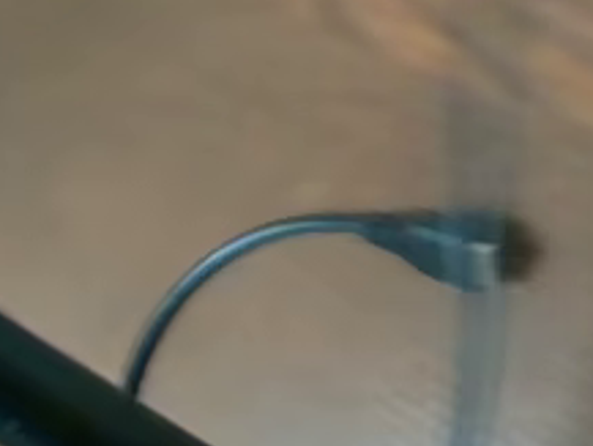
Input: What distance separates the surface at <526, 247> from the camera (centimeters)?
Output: 26.4 cm
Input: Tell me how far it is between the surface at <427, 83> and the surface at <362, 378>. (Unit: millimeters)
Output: 102 mm
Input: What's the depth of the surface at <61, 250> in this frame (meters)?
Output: 0.371 m
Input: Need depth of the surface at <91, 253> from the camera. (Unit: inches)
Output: 14.2 in
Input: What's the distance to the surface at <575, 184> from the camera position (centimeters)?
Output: 26.2 cm
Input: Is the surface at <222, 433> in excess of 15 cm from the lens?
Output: yes
